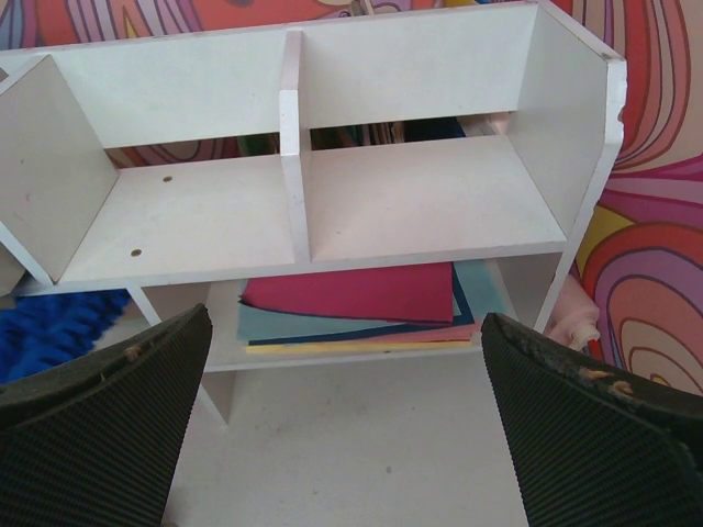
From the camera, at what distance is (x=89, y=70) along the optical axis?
0.33 meters

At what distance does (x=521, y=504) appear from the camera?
416 millimetres

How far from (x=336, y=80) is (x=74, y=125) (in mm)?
213

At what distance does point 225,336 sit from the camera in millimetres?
420

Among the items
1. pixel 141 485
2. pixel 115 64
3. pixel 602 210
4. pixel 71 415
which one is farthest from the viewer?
pixel 602 210

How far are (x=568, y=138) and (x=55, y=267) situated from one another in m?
0.37

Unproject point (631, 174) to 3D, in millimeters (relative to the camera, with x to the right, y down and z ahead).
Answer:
(261, -88, 401)

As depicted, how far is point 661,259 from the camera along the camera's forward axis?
390mm

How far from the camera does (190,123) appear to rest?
370 millimetres

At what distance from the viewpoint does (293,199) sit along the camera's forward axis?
264 mm

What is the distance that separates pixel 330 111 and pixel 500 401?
29.7cm

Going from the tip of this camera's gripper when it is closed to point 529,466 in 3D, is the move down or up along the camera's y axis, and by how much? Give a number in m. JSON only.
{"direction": "down", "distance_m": 0.034}

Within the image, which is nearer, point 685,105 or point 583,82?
point 583,82

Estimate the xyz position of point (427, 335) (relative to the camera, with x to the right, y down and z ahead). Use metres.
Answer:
(0.071, 0.061, 0.399)

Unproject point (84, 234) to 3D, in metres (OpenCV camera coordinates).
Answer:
(-0.213, -0.027, 0.345)

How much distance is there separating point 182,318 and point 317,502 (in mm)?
369

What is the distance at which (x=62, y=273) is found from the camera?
31.7 centimetres

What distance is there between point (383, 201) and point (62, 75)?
0.27 meters

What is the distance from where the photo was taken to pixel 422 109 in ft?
1.22

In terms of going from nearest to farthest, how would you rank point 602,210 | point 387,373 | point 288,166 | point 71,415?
1. point 71,415
2. point 288,166
3. point 602,210
4. point 387,373

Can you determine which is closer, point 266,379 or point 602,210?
point 602,210

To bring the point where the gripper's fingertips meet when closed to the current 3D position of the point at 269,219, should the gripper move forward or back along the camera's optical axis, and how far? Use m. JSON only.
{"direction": "forward", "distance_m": 0.193}

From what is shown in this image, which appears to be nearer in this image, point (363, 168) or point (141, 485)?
point (141, 485)

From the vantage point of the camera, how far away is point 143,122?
1.202 feet

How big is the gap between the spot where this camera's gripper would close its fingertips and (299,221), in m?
0.14

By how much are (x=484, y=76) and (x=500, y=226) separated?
130mm

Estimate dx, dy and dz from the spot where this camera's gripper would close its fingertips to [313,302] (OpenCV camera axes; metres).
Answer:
(-0.034, 0.016, 0.273)
